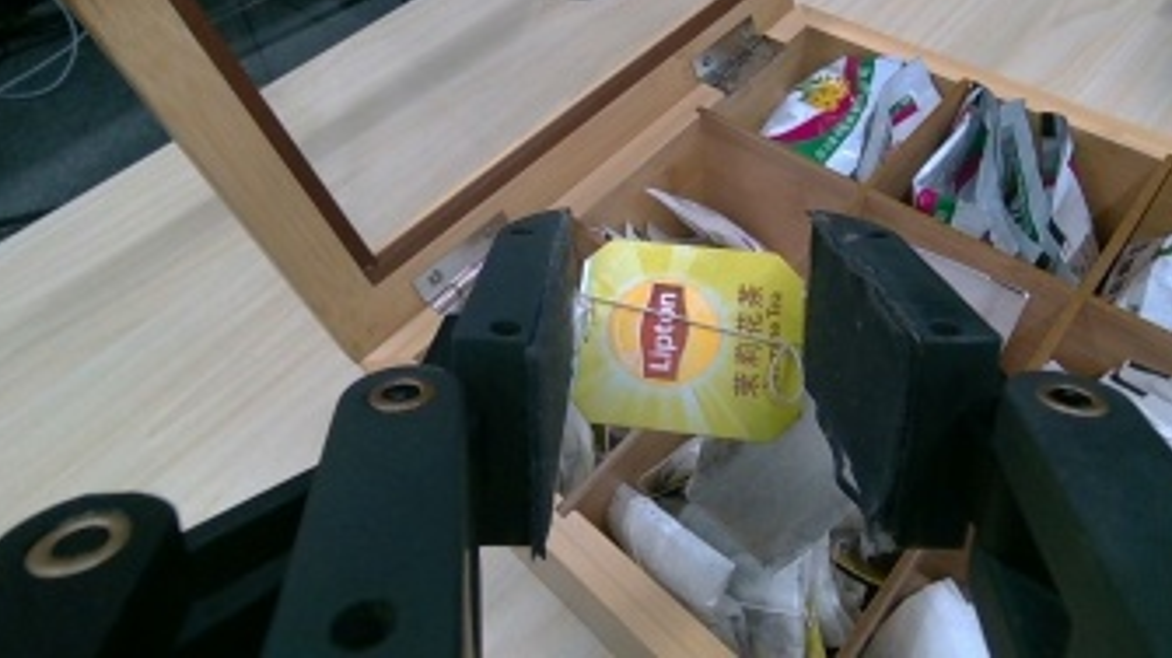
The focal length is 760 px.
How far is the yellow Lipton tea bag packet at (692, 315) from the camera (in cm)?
10.9
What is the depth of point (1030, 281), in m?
0.223
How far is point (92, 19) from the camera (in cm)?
17.4
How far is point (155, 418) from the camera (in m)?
0.315
